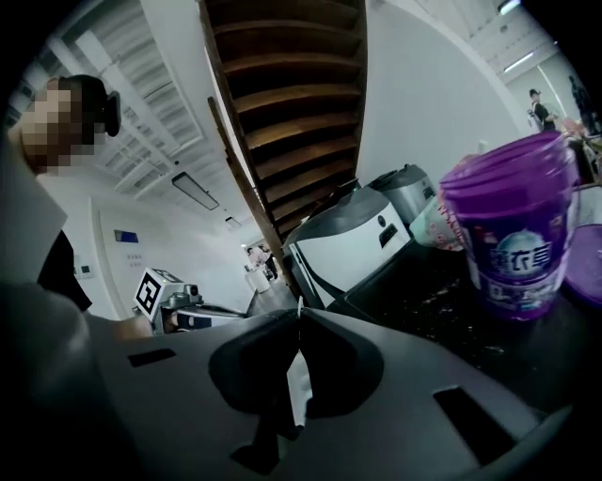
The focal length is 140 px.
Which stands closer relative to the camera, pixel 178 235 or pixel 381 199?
pixel 381 199

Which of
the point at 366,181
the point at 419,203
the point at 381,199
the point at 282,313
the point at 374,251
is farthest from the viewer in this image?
the point at 366,181

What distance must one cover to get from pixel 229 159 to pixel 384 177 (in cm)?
174.1

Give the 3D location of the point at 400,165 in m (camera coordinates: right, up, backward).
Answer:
(0.995, 0.725, -1.127)

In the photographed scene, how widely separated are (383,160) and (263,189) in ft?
4.252

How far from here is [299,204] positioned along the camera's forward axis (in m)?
1.693

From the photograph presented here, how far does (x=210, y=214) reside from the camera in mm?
3260

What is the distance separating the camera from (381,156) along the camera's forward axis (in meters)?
1.264

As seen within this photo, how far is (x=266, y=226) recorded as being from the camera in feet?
5.381

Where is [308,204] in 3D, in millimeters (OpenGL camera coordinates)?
(114, 437, -1727)

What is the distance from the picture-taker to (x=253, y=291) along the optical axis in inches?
159.03

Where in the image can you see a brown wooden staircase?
(291, 93)

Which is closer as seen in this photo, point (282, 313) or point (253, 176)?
point (282, 313)

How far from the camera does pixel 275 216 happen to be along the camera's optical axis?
1.622 metres

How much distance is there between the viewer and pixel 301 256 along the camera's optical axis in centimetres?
71.3

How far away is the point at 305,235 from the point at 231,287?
2.934 m

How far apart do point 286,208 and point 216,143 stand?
1.100m

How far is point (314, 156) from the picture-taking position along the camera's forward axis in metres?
1.275
